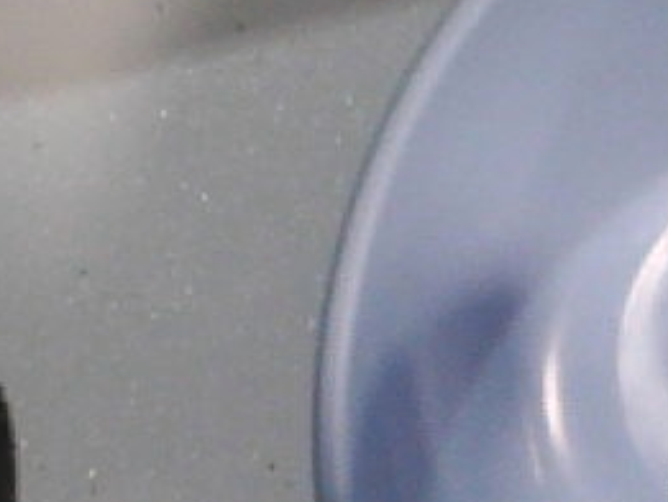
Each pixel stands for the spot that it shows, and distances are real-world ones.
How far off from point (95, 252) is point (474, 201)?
0.193 feet

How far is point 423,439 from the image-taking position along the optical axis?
0.15 m

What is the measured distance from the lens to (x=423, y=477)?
147 millimetres

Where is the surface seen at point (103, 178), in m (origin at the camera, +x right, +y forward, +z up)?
(-0.033, 0.179, 0.010)

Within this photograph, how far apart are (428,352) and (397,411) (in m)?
0.01

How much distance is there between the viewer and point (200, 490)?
0.18 m

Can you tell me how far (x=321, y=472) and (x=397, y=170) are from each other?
0.100 feet

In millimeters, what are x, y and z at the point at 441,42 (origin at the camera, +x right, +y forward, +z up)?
(11, 124, 21)

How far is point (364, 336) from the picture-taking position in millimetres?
127

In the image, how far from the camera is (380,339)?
0.430ft

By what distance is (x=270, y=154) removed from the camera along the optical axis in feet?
0.58

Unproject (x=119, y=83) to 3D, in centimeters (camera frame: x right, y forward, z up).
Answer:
(-3.1, 17.9, 2.4)

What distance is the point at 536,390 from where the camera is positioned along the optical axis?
0.17 meters

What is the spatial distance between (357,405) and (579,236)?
2.37 inches

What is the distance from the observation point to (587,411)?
0.578 feet

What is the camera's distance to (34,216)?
0.18m

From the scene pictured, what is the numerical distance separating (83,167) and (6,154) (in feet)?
0.04
